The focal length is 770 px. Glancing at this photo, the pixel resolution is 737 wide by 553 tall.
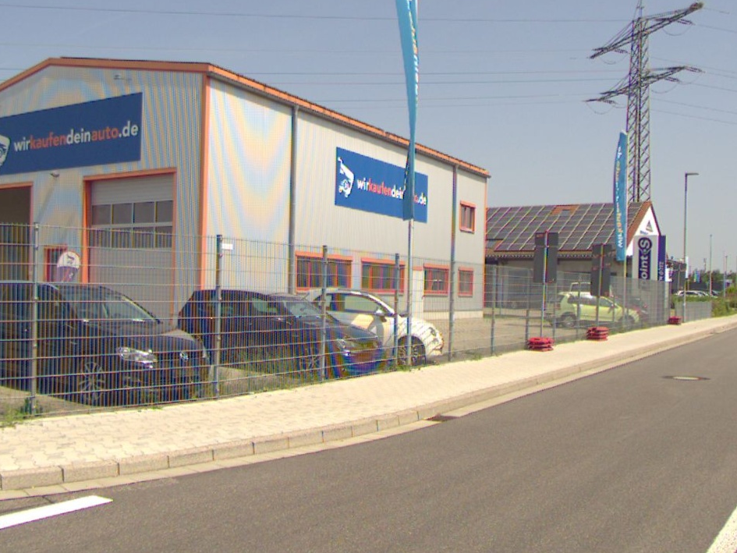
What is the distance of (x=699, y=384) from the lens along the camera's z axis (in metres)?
13.7

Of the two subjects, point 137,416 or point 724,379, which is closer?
point 137,416

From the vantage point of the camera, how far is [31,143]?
2557cm

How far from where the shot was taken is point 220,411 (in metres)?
8.87

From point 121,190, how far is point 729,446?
19863 mm

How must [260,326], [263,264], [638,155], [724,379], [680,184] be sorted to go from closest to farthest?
[260,326] → [724,379] → [263,264] → [680,184] → [638,155]

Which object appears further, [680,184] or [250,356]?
[680,184]

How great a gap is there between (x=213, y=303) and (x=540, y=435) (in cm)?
423

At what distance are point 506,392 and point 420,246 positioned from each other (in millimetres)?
23165

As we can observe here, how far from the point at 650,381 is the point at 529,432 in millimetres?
6167

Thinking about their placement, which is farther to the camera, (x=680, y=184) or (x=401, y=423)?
(x=680, y=184)

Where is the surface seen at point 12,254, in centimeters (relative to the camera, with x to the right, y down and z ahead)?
(-1549, -94, 3180)

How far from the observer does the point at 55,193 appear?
24.9 meters

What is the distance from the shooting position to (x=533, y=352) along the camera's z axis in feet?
59.8

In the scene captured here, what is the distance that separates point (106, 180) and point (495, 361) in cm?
1463

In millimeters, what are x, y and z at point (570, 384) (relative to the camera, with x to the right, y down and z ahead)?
(3332, 1750, 13457)

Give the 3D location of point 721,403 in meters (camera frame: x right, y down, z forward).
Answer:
(4.81, 1.69, 11.37)

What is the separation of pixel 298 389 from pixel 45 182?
1838 centimetres

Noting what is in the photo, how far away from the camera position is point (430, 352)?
15.8m

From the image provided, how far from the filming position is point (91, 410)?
8.27 metres

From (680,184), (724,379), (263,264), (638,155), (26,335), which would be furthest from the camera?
(638,155)

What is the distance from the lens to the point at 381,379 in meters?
12.0

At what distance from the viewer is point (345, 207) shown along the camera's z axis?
29379 millimetres
